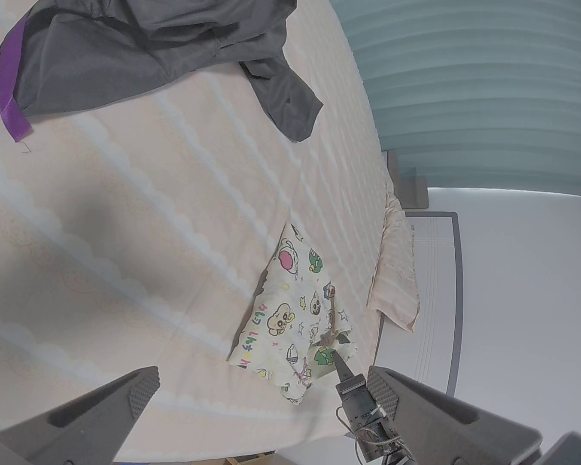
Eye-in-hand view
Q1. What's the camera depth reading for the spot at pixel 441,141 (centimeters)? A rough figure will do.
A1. 141

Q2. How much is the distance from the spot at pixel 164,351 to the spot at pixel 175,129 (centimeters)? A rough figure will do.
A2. 22

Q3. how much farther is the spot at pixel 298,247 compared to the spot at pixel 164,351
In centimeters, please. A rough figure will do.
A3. 17

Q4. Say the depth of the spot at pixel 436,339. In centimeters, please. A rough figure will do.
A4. 96

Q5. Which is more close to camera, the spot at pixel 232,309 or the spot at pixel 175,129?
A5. spot at pixel 175,129

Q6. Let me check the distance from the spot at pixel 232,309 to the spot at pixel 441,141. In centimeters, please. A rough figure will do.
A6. 180

